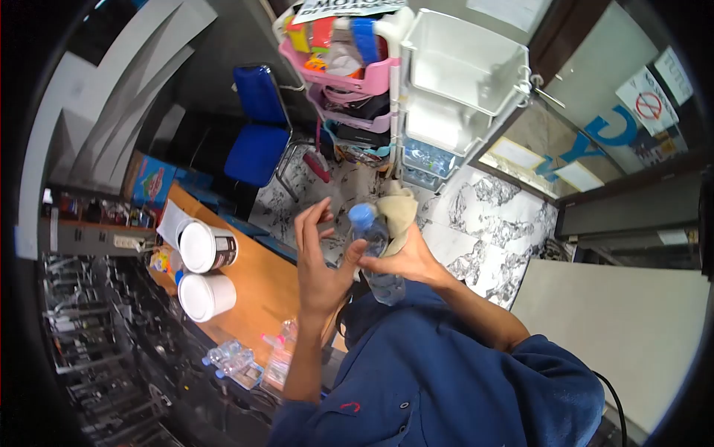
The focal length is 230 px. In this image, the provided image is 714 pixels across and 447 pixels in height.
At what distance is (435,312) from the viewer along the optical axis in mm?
453

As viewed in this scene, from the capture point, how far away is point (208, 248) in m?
0.708

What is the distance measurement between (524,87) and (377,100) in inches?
25.44

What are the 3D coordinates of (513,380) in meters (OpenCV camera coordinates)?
(0.176, 0.186, 0.187)

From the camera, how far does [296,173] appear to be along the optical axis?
1.812 meters

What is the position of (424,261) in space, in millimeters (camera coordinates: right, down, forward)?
(87, 56, 344)

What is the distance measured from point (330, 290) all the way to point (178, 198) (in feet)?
4.332

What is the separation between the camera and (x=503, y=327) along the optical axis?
1.109 feet

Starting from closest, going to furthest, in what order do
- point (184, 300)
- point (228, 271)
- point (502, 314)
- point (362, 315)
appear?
point (502, 314) < point (362, 315) < point (184, 300) < point (228, 271)

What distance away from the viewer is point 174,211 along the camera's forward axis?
98.5 centimetres

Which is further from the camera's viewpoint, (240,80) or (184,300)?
(240,80)

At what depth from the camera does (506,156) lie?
116.8 centimetres

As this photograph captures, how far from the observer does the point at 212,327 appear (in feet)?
2.988

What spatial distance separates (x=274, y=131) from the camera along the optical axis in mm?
1369

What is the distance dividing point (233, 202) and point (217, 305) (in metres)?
1.459

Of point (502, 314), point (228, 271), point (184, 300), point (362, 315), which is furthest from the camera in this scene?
point (228, 271)

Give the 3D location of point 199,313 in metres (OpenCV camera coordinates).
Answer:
(-0.675, 0.352, 0.690)

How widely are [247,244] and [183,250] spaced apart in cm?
29.3

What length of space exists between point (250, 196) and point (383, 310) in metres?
1.793

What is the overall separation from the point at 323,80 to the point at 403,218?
2.119 feet

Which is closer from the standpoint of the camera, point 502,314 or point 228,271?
point 502,314

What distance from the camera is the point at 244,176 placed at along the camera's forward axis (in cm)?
134.7

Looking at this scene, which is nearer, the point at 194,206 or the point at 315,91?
the point at 315,91
